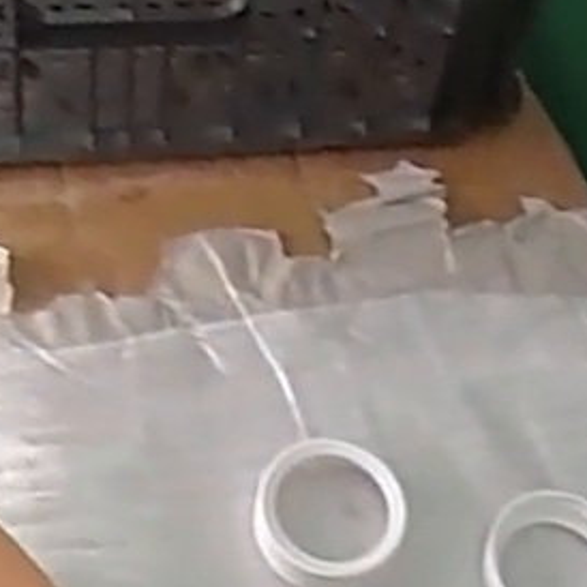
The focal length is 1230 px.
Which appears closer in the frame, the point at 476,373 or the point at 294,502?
the point at 294,502

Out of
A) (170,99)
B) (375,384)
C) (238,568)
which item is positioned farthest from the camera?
(170,99)

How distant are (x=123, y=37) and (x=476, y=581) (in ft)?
0.806

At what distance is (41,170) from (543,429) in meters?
0.233

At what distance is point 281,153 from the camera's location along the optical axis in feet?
1.819

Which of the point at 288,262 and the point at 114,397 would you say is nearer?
the point at 114,397

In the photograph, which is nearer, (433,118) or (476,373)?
(476,373)

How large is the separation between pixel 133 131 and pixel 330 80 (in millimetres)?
107

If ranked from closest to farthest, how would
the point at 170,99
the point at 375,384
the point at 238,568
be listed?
the point at 238,568 → the point at 375,384 → the point at 170,99

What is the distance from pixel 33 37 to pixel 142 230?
3.79 inches

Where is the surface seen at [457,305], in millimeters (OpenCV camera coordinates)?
(68, 5, 520)

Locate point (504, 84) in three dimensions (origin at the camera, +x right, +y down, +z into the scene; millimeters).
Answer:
(97, -95, 558)

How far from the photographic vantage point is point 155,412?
1.532 feet

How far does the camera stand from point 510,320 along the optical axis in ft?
1.701

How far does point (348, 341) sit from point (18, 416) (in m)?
0.133

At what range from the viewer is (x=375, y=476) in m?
0.456

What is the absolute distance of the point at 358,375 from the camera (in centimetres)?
49.1

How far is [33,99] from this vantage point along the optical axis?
55.6 centimetres

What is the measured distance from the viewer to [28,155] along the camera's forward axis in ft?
1.720

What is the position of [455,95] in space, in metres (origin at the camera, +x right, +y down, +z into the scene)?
(0.075, -0.091, 0.564)

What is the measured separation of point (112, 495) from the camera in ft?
1.466

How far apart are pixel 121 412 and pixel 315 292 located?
99 millimetres

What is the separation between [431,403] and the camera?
48.7 cm
